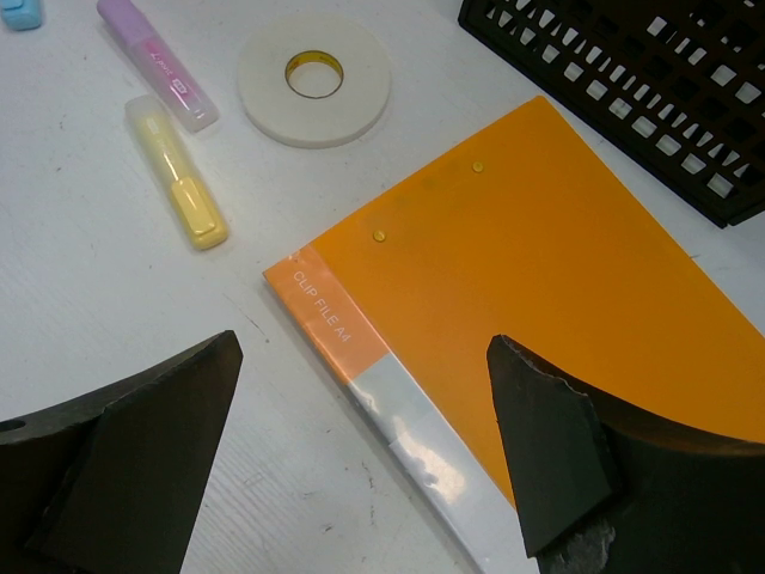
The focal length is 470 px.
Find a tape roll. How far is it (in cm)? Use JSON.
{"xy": [299, 120], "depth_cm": 32.6}
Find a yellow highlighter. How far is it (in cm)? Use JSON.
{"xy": [195, 206], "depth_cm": 29.4}
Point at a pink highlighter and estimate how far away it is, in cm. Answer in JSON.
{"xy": [136, 35], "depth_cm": 32.2}
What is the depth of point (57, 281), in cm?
29.0
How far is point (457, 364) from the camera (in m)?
0.284
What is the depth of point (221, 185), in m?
0.316
